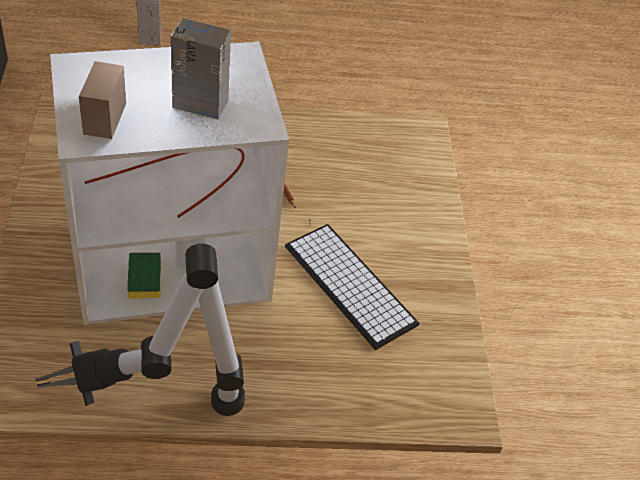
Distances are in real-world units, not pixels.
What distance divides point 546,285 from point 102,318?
5.369 ft

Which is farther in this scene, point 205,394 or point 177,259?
point 177,259

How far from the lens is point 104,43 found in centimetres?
370.4

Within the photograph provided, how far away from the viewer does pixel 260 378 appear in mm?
1999

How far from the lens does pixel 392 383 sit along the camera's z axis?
2.03 metres

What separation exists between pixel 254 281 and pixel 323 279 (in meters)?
0.16

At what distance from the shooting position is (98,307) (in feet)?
6.77

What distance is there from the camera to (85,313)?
6.601 feet

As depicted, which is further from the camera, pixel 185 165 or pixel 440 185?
pixel 440 185

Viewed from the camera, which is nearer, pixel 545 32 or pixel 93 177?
pixel 93 177

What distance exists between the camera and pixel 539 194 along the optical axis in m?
3.39

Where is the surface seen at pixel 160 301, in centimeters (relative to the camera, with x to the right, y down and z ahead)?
(-36.1, 13.9, 209.1)

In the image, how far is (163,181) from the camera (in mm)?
1994

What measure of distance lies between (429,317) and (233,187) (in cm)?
55.4

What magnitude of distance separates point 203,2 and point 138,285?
2189 mm

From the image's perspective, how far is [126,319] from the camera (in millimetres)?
2063

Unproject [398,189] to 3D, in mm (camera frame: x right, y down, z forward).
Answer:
(206, -132, 2422)
